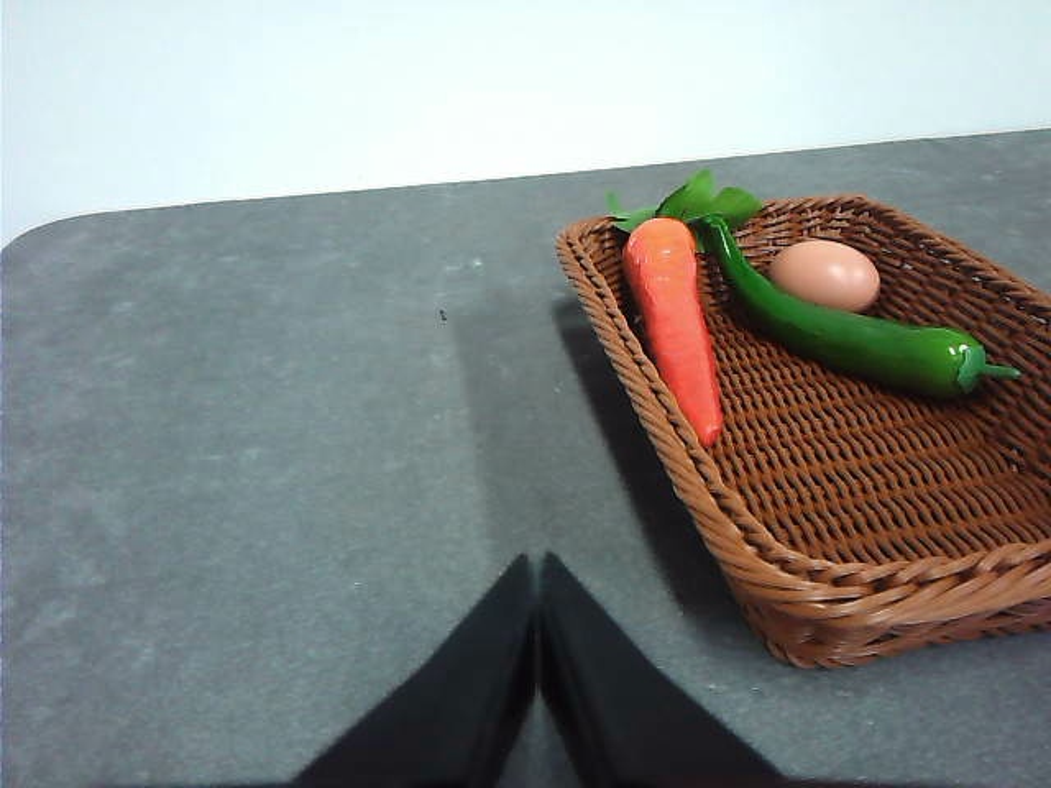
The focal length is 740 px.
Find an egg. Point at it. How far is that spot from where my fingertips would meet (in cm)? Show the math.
Where the fingertips would meet: pixel (543, 573), depth ≈ 12.3 cm
Egg: pixel (825, 273), depth ≈ 40.4 cm
Forward = object depth − fingertip depth = 40.4 − 12.3 = 28.1 cm
Right of the fingertips ≈ 15.4 cm
Down from the fingertips ≈ -9.5 cm
Total distance = √(forward² + right² + down²) = √(28.1² + 15.4² + (-9.5)²) = 33.4 cm
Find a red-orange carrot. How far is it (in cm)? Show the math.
Pixel: (677, 320)
Opposite edges: (648, 338), (706, 328)
Size in the image = √((706 − 648)² + (338 − 328)²) = 59 px
Physical size ≈ 2.8 cm
Depth = focal length × physical size / size in the image = 740 × 2.8 / 59 = 35.1 cm
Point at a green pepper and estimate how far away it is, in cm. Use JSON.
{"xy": [838, 329], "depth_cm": 37.1}
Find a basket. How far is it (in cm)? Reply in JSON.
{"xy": [854, 476], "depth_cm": 31.5}
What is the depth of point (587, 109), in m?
0.71
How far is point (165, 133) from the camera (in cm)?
65.6
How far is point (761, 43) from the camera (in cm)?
70.0
